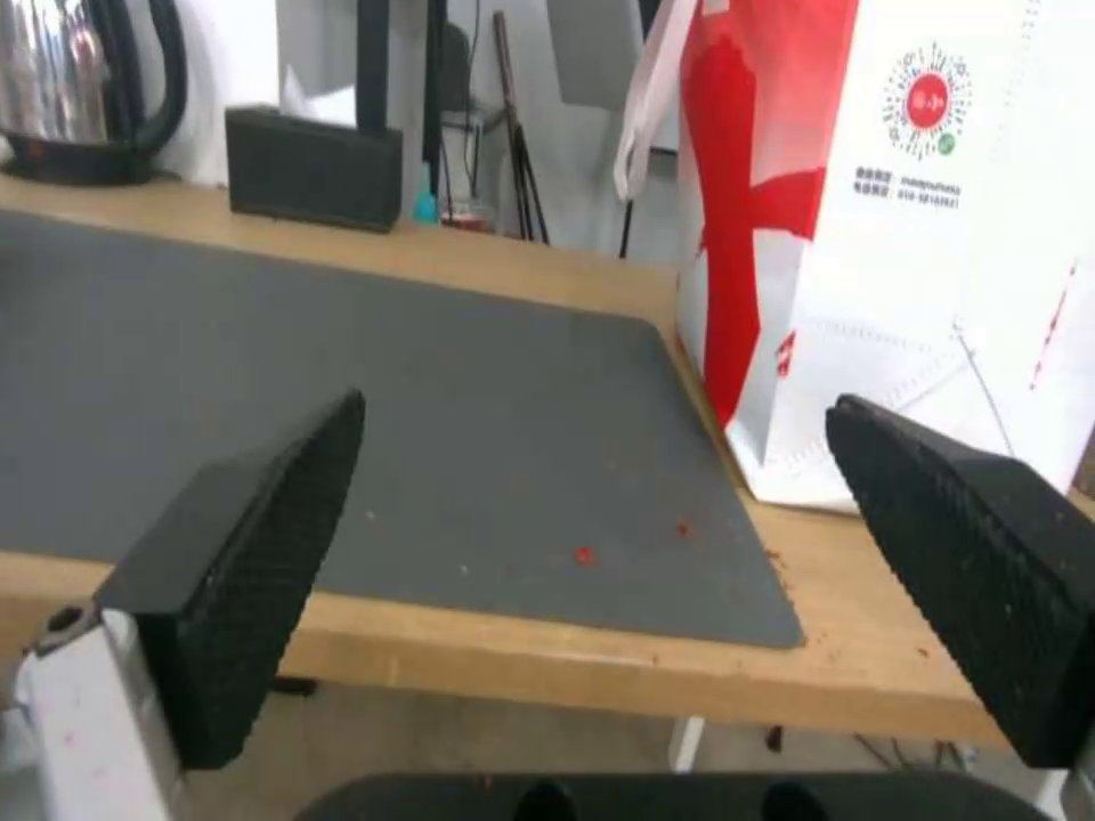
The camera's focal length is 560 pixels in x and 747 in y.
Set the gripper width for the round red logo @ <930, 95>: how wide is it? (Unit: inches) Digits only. 0.9
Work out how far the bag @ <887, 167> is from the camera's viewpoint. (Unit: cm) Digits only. 30.0
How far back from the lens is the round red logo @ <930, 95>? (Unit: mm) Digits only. 291
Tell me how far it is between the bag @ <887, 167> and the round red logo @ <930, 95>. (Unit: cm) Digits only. 3.2
